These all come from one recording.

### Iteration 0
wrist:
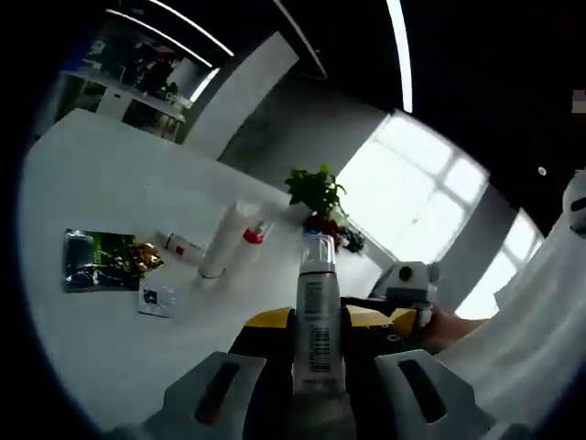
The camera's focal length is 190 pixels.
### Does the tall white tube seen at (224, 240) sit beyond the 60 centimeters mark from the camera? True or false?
False

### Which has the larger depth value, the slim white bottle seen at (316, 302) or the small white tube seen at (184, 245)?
small white tube

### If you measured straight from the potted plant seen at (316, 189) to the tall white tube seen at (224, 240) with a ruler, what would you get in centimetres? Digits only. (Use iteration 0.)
84.2


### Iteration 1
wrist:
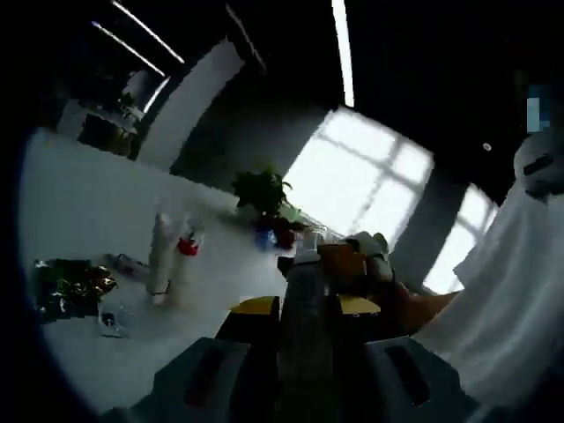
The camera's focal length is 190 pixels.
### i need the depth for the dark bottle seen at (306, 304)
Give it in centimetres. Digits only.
9.7

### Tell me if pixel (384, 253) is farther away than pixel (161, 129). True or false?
False

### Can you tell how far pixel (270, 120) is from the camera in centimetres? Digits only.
264.0

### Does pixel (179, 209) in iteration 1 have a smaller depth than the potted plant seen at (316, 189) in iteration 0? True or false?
True

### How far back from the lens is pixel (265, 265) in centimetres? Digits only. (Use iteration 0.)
52.1


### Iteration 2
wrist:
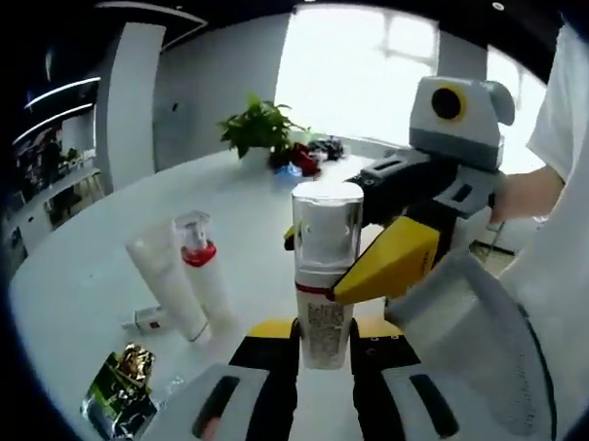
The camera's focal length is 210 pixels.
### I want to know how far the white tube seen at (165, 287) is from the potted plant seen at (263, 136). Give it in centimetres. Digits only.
79.4

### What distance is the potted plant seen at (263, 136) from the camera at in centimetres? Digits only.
83.5

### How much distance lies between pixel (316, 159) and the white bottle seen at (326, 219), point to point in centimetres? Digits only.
100.0

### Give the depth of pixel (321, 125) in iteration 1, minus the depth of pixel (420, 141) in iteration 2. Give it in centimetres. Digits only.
232.8

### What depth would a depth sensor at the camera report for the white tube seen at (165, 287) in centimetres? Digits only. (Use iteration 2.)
16.3

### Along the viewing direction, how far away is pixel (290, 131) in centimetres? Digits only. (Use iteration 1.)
254.3

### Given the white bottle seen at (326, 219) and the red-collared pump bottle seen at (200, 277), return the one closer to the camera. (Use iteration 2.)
white bottle

